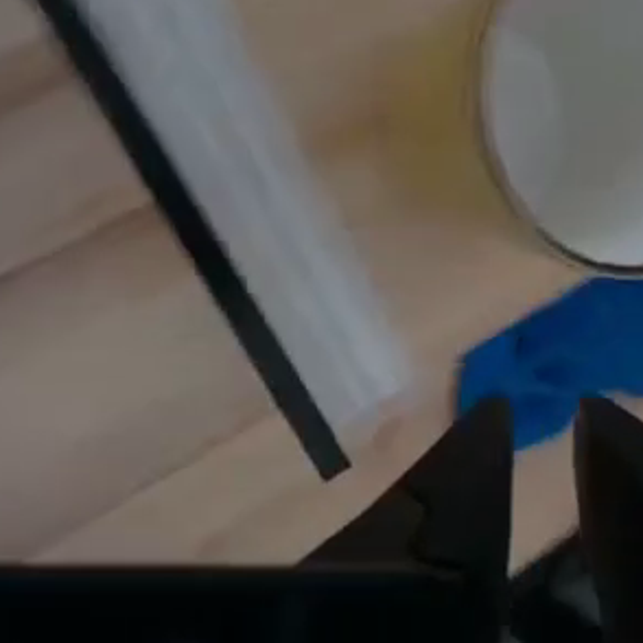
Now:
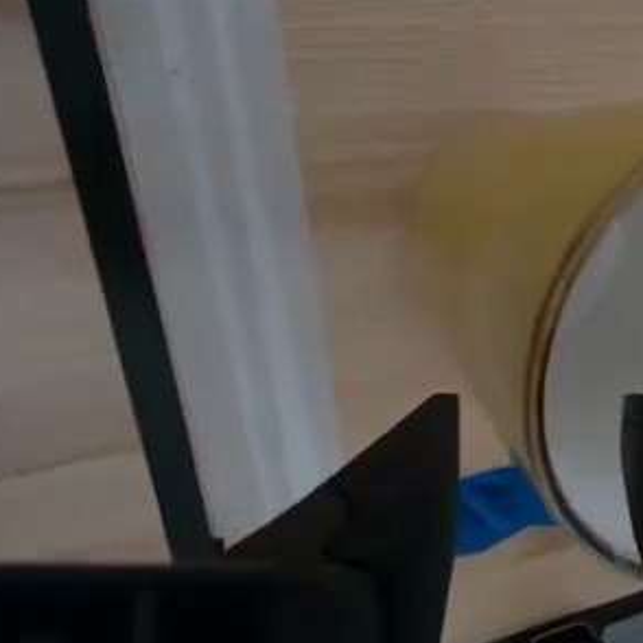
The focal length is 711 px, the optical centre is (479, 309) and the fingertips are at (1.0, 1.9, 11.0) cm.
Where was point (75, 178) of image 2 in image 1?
[156, 198]
